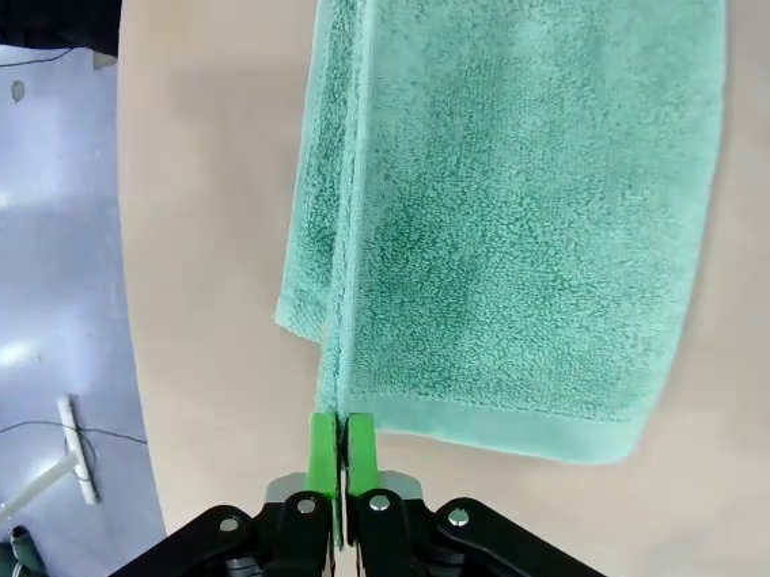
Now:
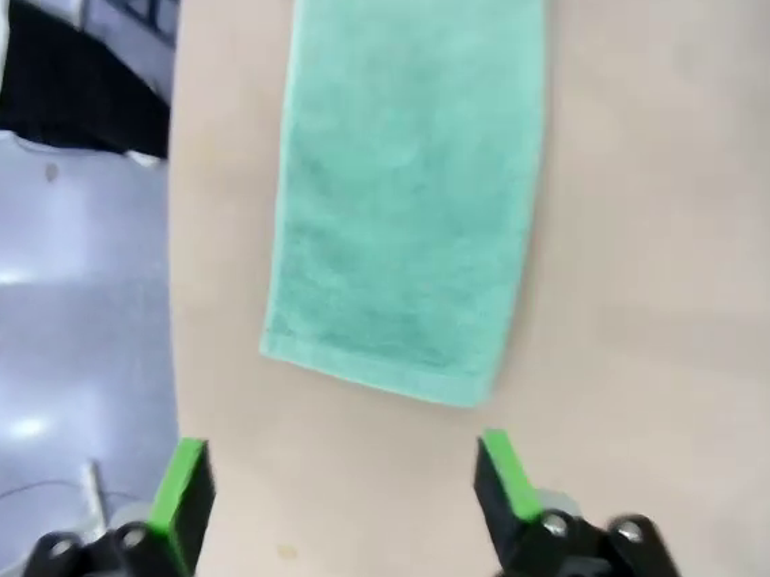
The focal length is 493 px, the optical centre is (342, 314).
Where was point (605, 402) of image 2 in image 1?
[758, 426]
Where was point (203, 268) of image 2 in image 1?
[169, 199]
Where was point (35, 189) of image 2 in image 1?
[2, 108]
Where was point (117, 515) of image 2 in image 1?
[99, 453]
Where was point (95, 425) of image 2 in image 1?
[73, 359]
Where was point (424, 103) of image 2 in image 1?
out of view
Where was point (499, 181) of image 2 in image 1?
[673, 87]
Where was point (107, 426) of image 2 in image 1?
[86, 360]
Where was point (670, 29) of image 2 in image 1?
out of view
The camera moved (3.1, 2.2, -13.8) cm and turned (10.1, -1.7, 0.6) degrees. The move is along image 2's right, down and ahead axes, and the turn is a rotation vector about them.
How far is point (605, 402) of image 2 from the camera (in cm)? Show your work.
Match in image 1: (758, 426)
Lens distortion: too large to triangulate
Estimated depth ≈ 29.1 cm
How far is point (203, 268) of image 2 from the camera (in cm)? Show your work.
Match in image 1: (169, 199)
Lens distortion: too large to triangulate
Estimated depth ≈ 37.5 cm
